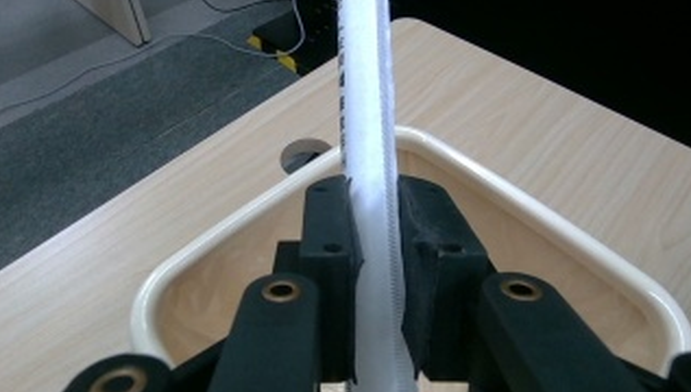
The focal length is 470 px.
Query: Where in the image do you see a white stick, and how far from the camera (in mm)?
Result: [369, 120], 96 mm
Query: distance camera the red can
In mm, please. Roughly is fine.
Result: not visible
